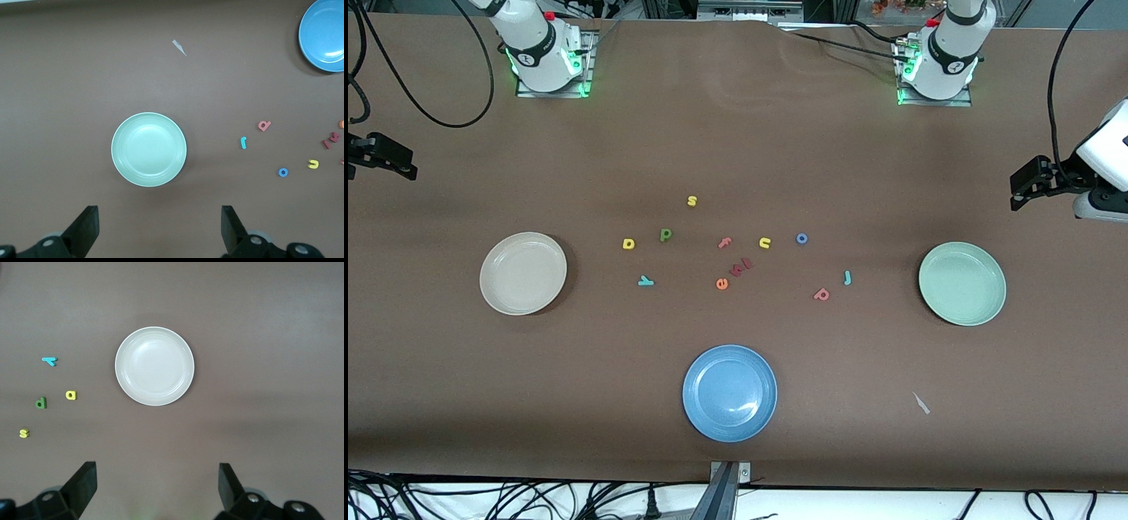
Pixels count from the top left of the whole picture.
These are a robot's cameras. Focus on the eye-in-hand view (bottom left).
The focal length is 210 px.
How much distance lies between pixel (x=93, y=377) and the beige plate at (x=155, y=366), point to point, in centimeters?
16.8

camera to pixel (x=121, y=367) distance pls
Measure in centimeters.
53.2

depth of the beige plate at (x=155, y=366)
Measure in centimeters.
54.1

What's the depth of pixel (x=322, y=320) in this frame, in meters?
0.518

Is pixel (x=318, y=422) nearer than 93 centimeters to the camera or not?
Yep.

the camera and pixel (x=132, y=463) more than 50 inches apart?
Nope.

